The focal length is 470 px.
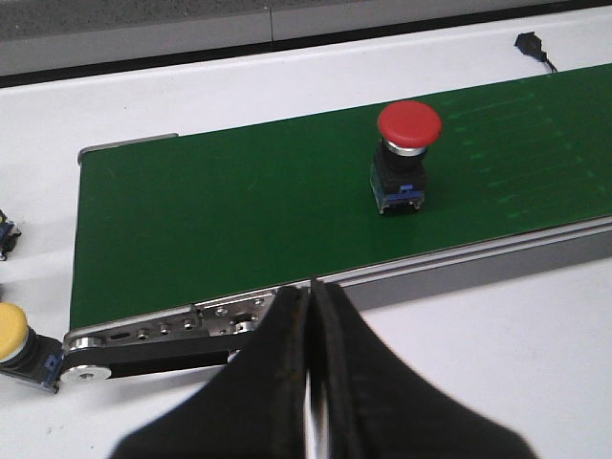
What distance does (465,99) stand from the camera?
40.1 centimetres

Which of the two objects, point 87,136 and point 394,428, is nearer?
point 394,428

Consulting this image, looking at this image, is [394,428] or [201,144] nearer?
[394,428]

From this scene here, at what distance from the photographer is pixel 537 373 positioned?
1.112ft

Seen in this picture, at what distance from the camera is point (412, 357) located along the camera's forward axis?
0.348 metres

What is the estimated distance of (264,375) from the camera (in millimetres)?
75

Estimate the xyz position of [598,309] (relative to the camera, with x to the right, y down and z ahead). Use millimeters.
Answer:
(225, 78, 365)

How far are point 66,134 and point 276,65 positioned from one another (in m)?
0.235

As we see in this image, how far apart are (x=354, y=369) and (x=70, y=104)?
0.517 meters

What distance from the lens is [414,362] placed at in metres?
0.346

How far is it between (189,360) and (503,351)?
0.738 feet

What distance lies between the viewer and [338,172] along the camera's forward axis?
14.11 inches

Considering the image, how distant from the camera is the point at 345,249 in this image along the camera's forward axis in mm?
320

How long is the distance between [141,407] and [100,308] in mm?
83

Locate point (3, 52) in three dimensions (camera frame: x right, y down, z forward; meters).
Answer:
(-0.318, -0.164, 0.495)

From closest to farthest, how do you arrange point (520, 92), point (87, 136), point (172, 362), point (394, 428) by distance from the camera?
point (394, 428), point (172, 362), point (520, 92), point (87, 136)

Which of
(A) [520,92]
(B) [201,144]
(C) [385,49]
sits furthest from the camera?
(C) [385,49]

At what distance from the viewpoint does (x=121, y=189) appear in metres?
0.352

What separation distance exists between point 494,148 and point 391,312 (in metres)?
0.152

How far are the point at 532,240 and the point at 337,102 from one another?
0.252 metres

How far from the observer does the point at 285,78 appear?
0.526m

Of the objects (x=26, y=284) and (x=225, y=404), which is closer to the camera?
(x=225, y=404)

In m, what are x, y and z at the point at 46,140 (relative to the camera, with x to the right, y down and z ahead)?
(-0.261, -0.068, 0.474)
